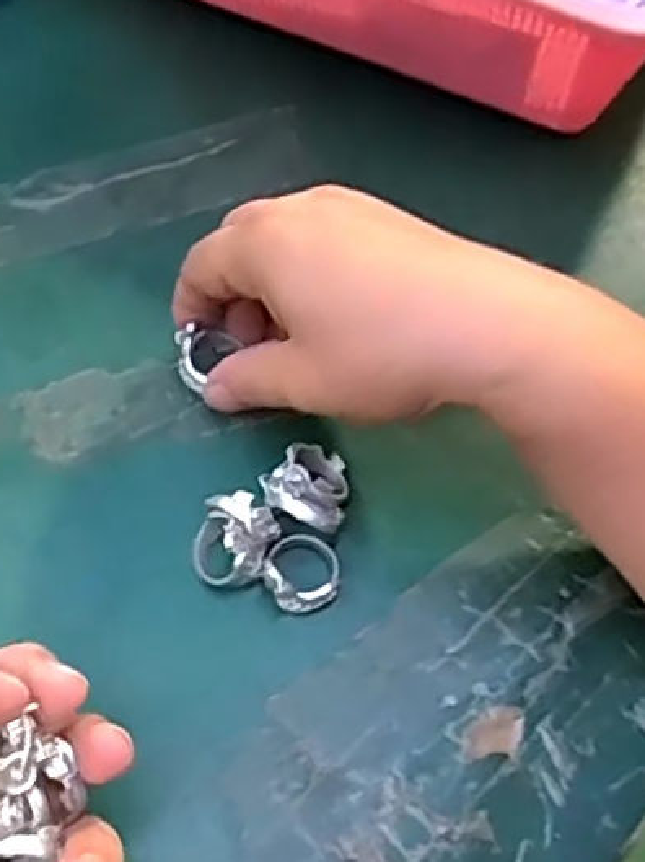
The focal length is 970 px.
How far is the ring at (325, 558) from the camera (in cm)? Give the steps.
Endpoints: (301, 531), (301, 616)
Actual size ≈ 2.8 cm
Size in pixels = 616 − 531 = 85 px
Distance from the camera = focal length × actual size ÷ size in pixels = 970 × 2.8 ÷ 85 = 32.0 cm
